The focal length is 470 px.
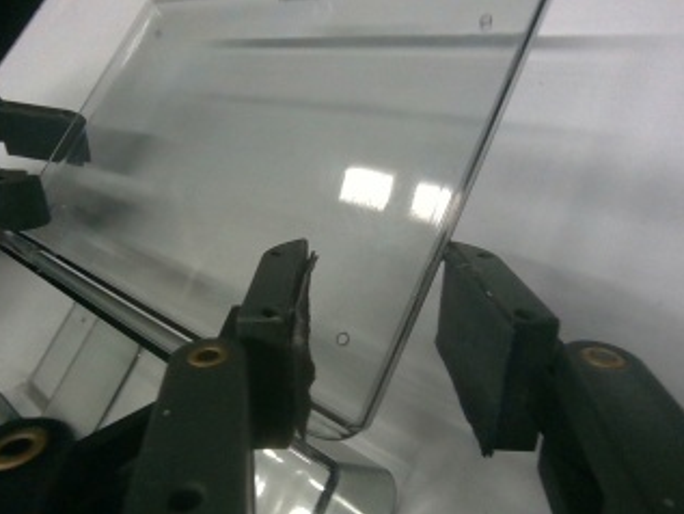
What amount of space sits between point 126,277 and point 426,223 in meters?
0.141

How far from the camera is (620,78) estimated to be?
14.5 cm

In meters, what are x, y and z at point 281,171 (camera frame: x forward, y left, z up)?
(0.193, 0.025, 0.035)

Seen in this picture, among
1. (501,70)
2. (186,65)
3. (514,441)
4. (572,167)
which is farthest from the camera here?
(186,65)

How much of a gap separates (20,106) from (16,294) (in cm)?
10.3

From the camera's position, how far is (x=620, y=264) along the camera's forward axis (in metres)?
0.123

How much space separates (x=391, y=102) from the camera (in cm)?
18.1

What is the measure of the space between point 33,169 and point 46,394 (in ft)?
0.553

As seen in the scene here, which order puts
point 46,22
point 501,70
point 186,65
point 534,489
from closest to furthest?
point 534,489 < point 501,70 < point 186,65 < point 46,22

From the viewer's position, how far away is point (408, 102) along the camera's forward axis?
7.00 inches

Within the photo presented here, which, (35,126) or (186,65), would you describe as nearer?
(35,126)

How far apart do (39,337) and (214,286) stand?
0.359ft

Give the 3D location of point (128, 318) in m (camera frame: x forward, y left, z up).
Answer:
(0.119, 0.055, -0.016)

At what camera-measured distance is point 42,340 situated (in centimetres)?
22.3

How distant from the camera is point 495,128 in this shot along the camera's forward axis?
0.157 metres

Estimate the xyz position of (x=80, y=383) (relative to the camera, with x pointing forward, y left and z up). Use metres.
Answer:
(0.197, 0.112, -0.054)

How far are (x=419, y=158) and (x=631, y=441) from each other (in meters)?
0.125

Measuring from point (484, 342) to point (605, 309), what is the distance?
0.063m

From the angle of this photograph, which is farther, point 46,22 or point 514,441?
point 46,22

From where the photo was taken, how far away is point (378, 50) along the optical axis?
197mm

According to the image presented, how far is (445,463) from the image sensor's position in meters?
0.122

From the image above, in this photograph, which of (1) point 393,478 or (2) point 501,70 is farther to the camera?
(2) point 501,70

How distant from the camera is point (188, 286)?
190mm
